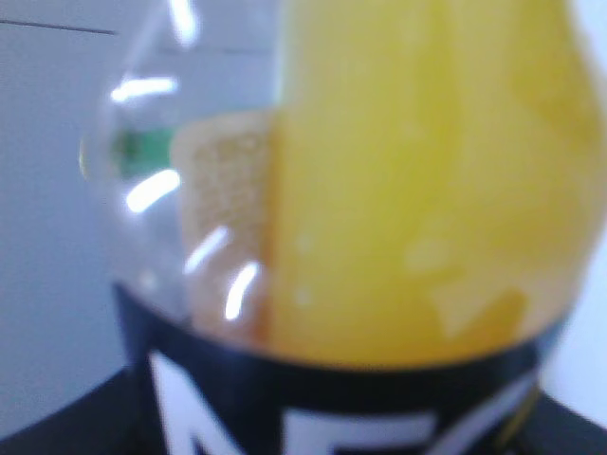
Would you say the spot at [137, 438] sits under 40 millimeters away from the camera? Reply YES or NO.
NO
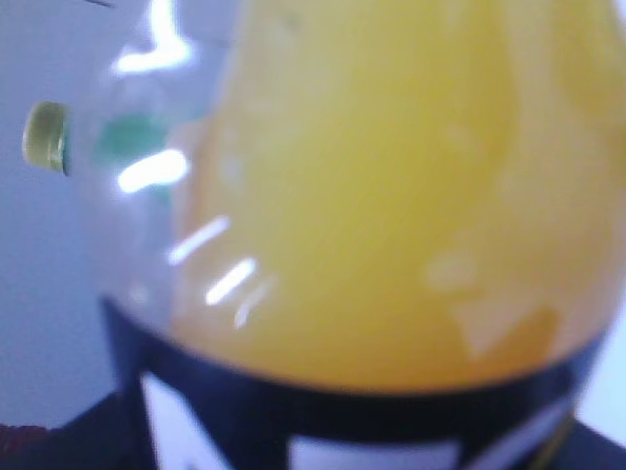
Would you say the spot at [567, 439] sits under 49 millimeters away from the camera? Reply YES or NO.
NO
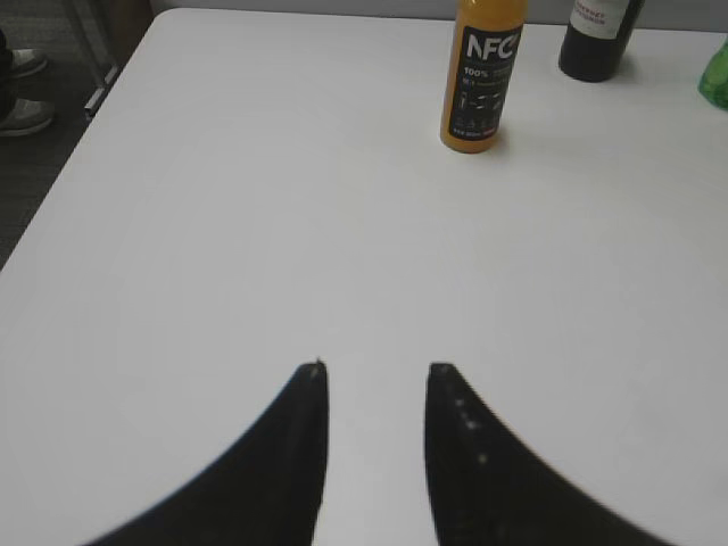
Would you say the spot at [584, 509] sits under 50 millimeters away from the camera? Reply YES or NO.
NO
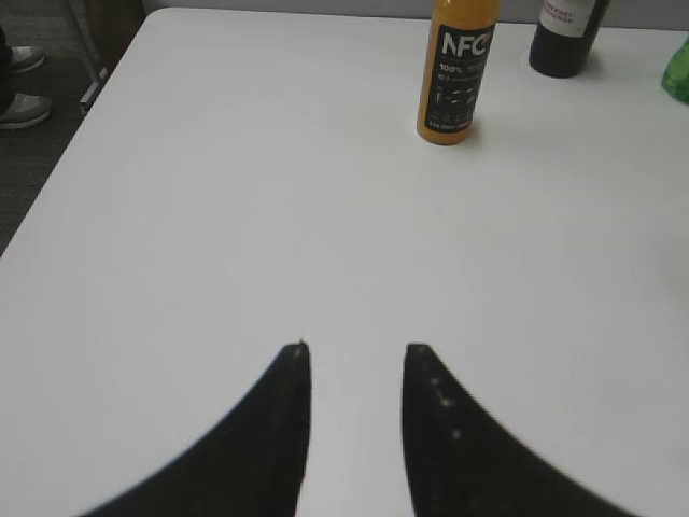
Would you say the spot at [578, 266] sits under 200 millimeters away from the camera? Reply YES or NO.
NO
